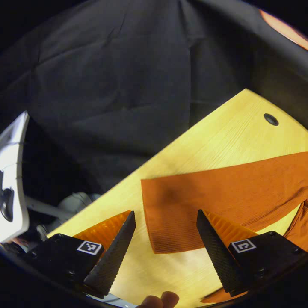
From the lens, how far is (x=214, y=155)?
0.691 ft

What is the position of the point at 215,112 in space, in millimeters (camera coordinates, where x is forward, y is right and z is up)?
(279, 139, 112)

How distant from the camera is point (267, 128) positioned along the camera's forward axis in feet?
0.790

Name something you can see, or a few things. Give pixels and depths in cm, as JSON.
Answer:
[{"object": "outstretched sleeve", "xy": [219, 197], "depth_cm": 16.8}]

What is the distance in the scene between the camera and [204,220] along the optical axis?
0.356 feet

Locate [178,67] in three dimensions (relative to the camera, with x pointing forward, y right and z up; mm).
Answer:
(394, 78, 352)

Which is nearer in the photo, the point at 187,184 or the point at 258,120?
the point at 187,184

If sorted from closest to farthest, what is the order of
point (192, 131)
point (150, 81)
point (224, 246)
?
point (224, 246) < point (192, 131) < point (150, 81)

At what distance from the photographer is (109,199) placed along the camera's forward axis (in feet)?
0.599

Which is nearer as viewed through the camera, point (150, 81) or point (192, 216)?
point (192, 216)

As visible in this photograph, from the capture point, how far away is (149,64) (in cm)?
37.8

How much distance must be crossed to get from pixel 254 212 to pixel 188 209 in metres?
0.102

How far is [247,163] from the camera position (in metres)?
0.193

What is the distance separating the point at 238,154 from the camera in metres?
0.208

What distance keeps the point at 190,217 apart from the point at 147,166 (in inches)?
4.18

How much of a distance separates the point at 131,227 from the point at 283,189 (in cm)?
25.2

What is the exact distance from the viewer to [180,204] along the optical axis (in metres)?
0.169
